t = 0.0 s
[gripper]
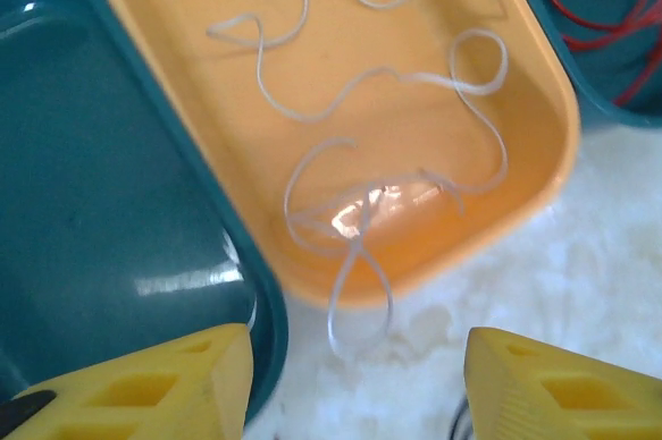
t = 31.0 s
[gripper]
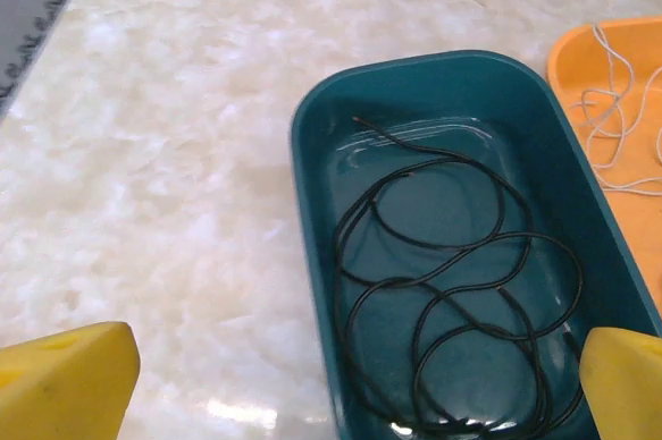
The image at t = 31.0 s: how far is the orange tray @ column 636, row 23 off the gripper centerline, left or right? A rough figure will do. 19 cm to the right
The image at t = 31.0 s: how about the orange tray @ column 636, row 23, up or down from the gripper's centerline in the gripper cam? up
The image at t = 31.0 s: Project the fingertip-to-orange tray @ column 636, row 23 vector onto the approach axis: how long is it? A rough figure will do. ~25 cm
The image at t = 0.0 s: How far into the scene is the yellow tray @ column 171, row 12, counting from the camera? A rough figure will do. ~24 cm
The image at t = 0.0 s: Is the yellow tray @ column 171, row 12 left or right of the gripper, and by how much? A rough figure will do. 10 cm to the left
